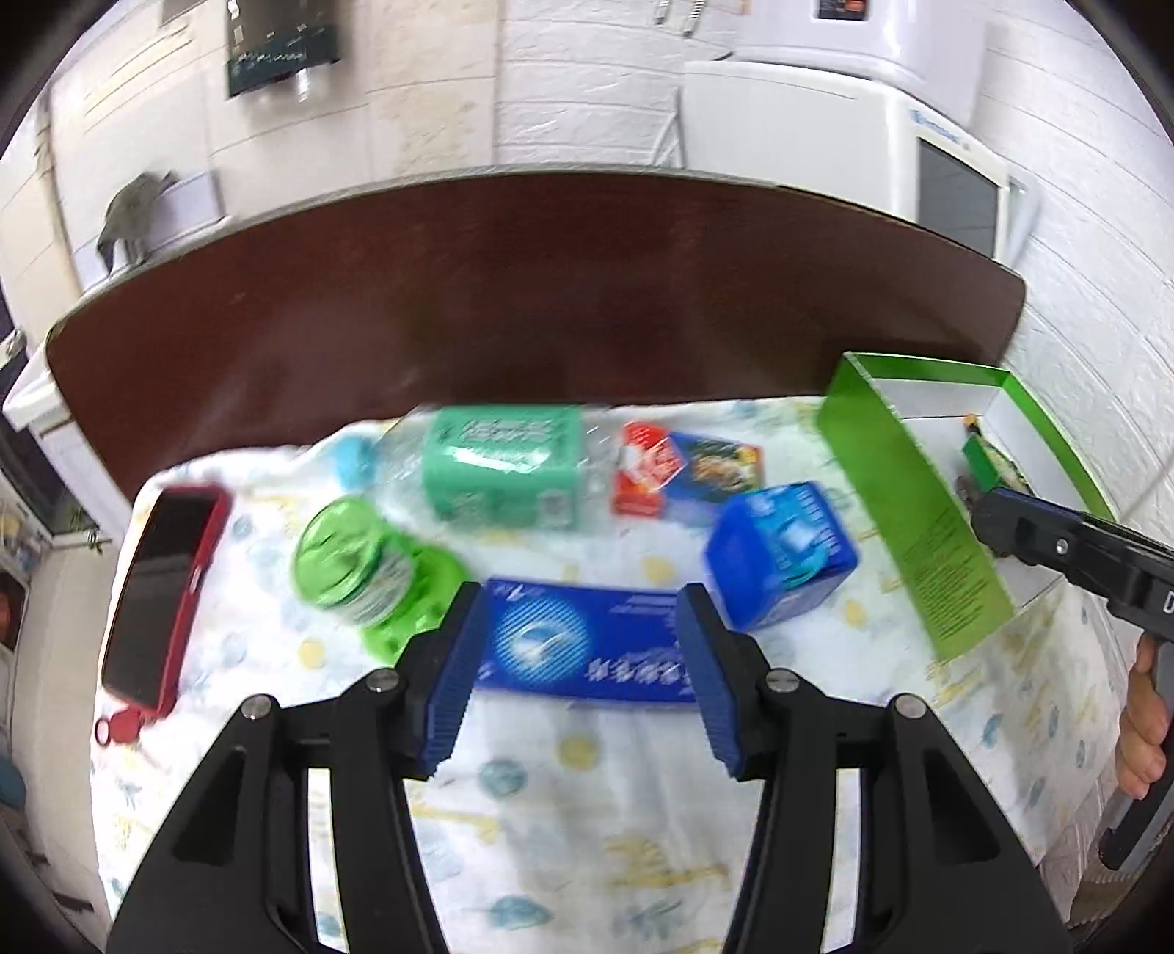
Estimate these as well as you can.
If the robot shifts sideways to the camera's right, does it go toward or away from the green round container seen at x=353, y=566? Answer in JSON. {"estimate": "away from"}
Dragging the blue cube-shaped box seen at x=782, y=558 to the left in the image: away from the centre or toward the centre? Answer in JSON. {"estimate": "toward the centre"}
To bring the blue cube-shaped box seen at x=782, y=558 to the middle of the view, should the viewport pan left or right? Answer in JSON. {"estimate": "right"}
